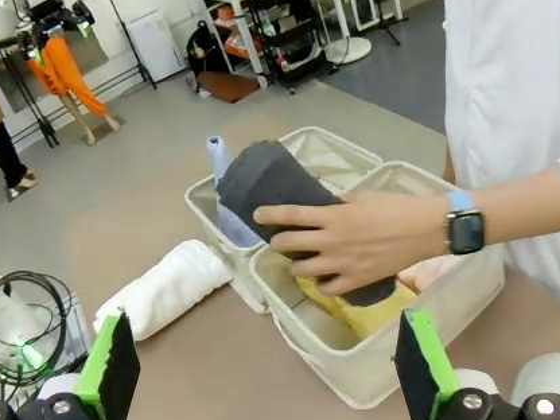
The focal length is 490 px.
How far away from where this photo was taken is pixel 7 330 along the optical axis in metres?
0.919

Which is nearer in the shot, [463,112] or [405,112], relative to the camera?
[463,112]

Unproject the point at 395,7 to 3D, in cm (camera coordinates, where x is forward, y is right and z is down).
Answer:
(368.1, 94.7, -163.8)

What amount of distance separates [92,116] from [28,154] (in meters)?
0.698

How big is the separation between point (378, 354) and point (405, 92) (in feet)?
8.400

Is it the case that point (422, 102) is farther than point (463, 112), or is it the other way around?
point (422, 102)

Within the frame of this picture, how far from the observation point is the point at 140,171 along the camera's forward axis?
3076 mm

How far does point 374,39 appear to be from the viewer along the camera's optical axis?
357.6cm

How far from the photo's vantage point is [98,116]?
158.45 inches

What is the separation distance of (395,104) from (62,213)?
2.209 metres

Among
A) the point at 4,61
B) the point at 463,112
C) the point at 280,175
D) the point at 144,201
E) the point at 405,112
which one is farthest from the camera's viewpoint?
the point at 4,61

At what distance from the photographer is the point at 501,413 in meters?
0.095

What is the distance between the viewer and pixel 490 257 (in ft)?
1.888

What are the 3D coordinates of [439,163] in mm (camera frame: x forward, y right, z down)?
(2269, 769, -217)

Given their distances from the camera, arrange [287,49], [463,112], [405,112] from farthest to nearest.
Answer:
[287,49]
[405,112]
[463,112]

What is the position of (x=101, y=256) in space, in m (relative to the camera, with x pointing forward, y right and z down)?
(0.994, -0.378, 0.102)

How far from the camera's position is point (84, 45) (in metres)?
4.039

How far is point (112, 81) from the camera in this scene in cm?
427.7

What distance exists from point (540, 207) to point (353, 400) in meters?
0.335

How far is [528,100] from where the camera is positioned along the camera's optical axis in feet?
1.654

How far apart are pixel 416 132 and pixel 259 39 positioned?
4.529 ft

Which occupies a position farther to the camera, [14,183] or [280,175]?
[14,183]

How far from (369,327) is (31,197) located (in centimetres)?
336.3
